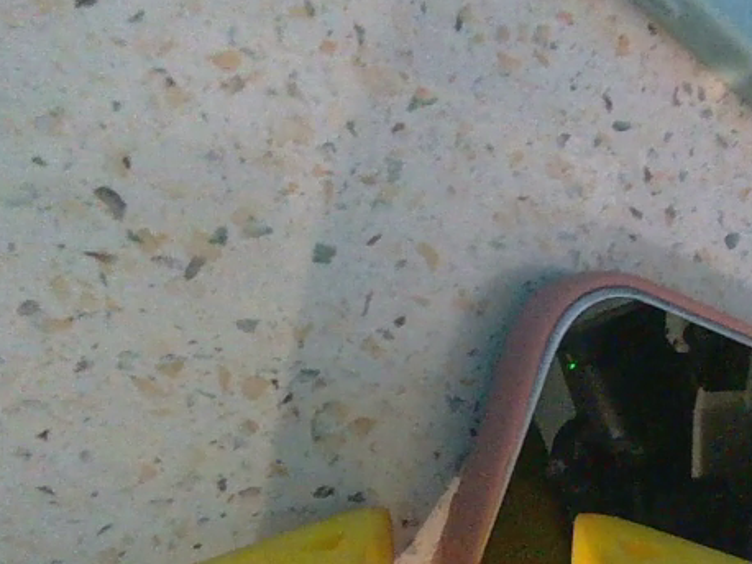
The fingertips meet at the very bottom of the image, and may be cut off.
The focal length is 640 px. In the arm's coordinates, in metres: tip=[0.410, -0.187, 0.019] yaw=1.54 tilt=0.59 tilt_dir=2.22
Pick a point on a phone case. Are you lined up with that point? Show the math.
Phone case: pixel (506, 413)
Spot straight below the gripper: (481, 548)
Gap right in the image ≈ 0.003 m
Gap up in the image ≈ 0.020 m
Image right, in the arm's axes = (cos(yaw), sin(yaw)) = (cos(1.54), sin(1.54)) = (0.031, 1.000)
Image up, in the arm's axes = (-sin(yaw), cos(yaw)) = (-1.000, 0.031)
Move = gap right · image right + gap up · image up = 0.003 · (0.031, 1.000) + 0.020 · (-1.000, 0.031) = (-0.020, 0.004) m
Target = tip + move = (0.410, -0.187) + (-0.020, 0.004) = (0.390, -0.183) m
Length of the move = √((-0.020)² + 0.004²) = 0.02040 m
Lined up (within 0.02 m)? 0.02040 ≥ 0.02, so no
